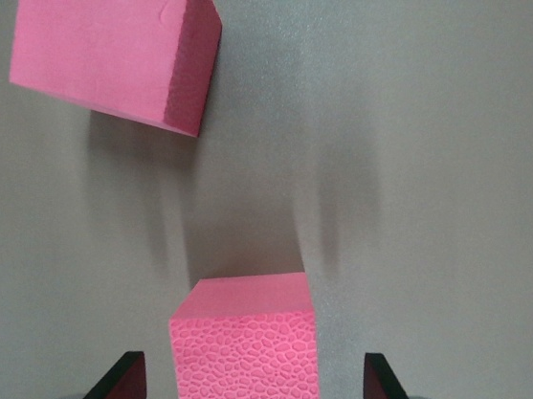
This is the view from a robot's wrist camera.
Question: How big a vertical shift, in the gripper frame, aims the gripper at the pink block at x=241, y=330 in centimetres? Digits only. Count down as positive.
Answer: -2.5

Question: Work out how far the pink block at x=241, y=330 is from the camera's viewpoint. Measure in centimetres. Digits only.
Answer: 14.8

